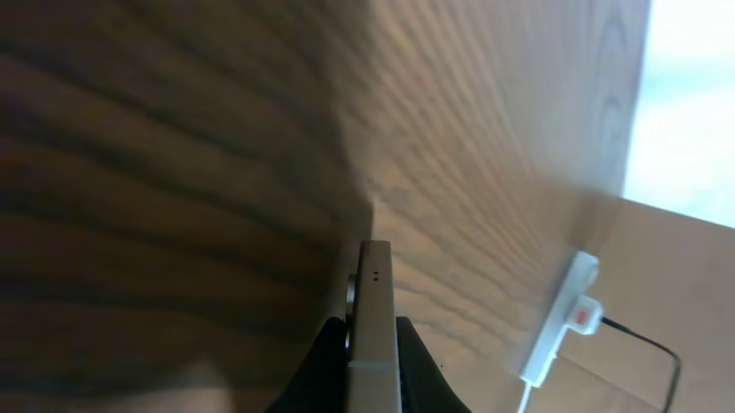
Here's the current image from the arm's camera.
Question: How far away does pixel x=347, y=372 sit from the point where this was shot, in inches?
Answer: The estimated depth of pixel x=347, y=372 from the camera is 2.6 in.

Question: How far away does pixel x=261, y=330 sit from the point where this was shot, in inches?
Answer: The estimated depth of pixel x=261, y=330 from the camera is 3.6 in.

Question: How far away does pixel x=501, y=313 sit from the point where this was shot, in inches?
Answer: The estimated depth of pixel x=501, y=313 from the camera is 12.0 in.

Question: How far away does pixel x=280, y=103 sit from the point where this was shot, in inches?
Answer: The estimated depth of pixel x=280, y=103 from the camera is 3.0 in.

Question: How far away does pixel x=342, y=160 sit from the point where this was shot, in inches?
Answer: The estimated depth of pixel x=342, y=160 from the camera is 3.7 in.

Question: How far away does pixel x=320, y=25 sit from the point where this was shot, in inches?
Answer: The estimated depth of pixel x=320, y=25 from the camera is 3.0 in.

